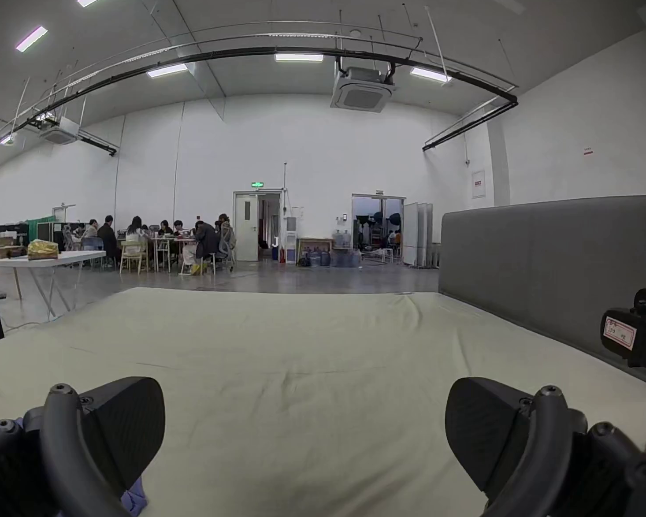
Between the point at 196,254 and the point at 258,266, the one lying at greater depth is the point at 258,266.
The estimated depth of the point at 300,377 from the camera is 1.9 feet.
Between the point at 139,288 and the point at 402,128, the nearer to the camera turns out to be the point at 139,288.
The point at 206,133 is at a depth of 21.3 feet.
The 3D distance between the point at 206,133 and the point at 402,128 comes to 20.3 feet.
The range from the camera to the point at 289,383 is 1.8 feet.
